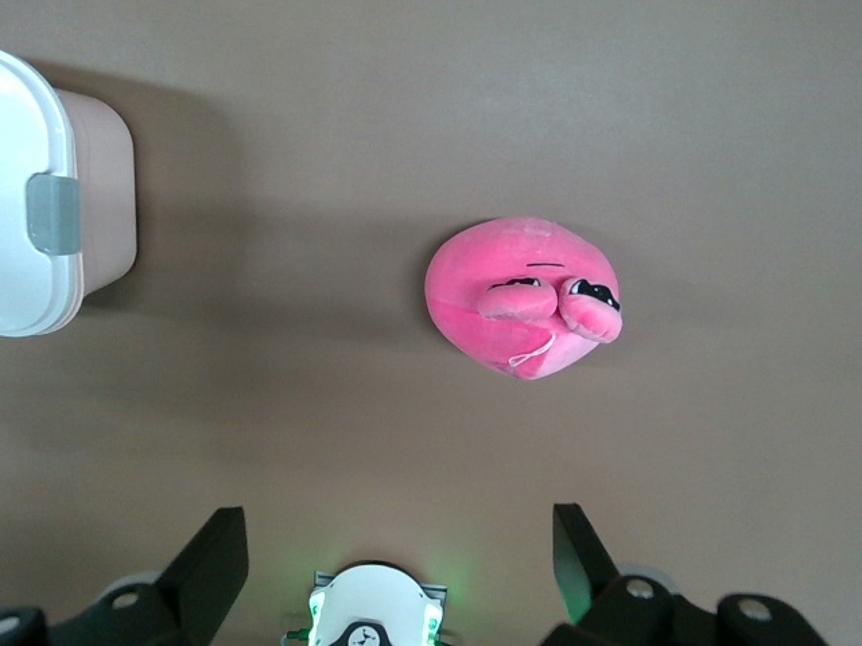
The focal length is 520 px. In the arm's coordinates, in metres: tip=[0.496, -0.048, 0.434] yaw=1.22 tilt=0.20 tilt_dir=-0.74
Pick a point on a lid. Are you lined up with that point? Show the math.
Lid: at (41, 202)
Where the gripper would land: (446, 279)
Gap right in the picture ≈ -0.327 m
Gap up in the picture ≈ 0.078 m
Picture right, in the arm's axes = (cos(yaw), sin(yaw)) = (cos(1.22), sin(1.22)) = (0.344, 0.939)
Picture up, in the arm's axes = (-sin(yaw), cos(yaw)) = (-0.939, 0.344)
Move = gap right · picture right + gap up · picture up = -0.327 · (0.344, 0.939) + 0.078 · (-0.939, 0.344) = (-0.186, -0.280) m
New position = tip + move = (0.496, -0.048) + (-0.186, -0.280) = (0.310, -0.328) m
Distance to move = √((-0.186)² + (-0.280)²) = 0.336 m
Lined up (within 0.02 m)? 0.336 ≥ 0.02, so no
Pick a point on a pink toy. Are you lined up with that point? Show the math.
Pink toy: at (521, 292)
Where the gripper would land: (446, 279)
Gap right in the picture ≈ 0.061 m
Gap up in the picture ≈ 0.011 m, ignoring height (the point only appears below the landing spot because of the viewpoint)
Picture right, in the arm's axes = (cos(yaw), sin(yaw)) = (cos(1.22), sin(1.22)) = (0.344, 0.939)
Picture up, in the arm's axes = (-sin(yaw), cos(yaw)) = (-0.939, 0.344)
Move = gap right · picture right + gap up · picture up = 0.061 · (0.344, 0.939) + 0.011 · (-0.939, 0.344) = (0.011, 0.061) m
New position = tip + move = (0.496, -0.048) + (0.011, 0.061) = (0.507, 0.013) m
Distance to move = √(0.011² + 0.061²) = 0.062 m
Lined up (within 0.02 m)? 0.062 ≥ 0.02, so no
